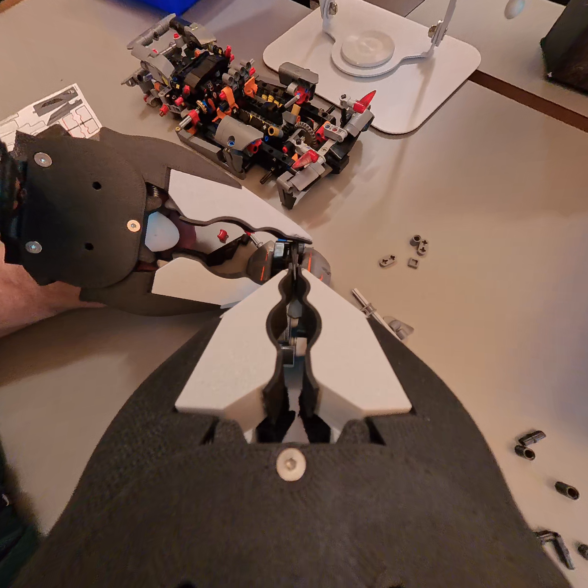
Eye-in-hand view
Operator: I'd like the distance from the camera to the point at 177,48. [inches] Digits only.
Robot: 10.7
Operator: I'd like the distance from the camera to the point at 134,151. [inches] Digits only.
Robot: 5.1
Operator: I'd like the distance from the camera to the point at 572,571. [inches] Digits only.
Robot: 5.9
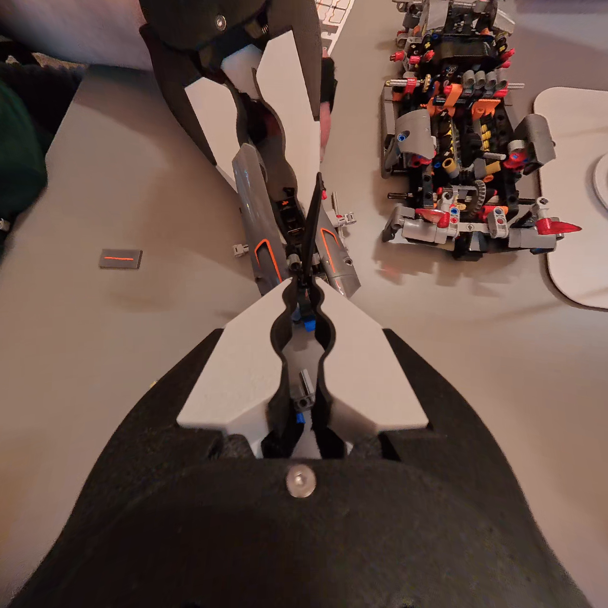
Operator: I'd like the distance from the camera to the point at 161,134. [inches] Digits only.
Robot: 9.8
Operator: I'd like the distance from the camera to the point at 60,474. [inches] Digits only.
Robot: 6.9
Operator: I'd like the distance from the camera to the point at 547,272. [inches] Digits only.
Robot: 8.3
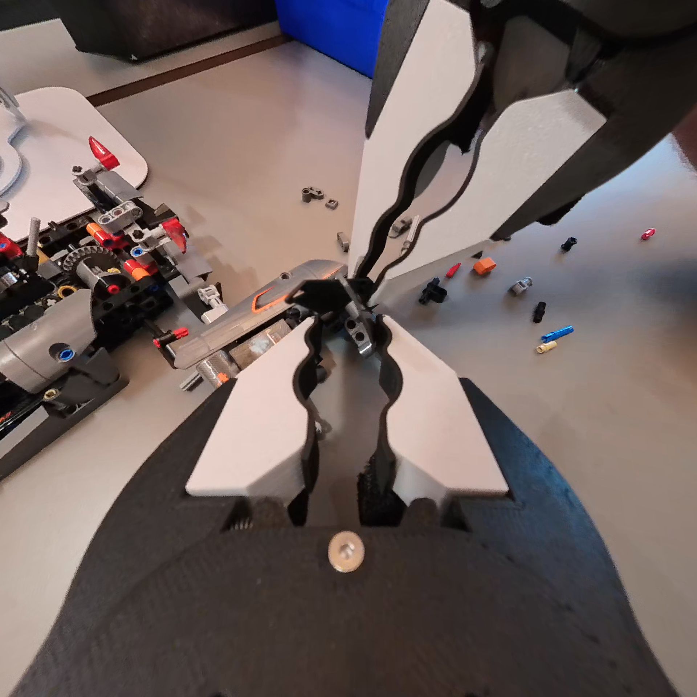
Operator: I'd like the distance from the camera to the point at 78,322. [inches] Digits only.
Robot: 5.3
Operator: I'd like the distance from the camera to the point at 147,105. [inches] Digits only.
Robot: 10.8
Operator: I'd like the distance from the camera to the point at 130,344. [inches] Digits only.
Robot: 7.0
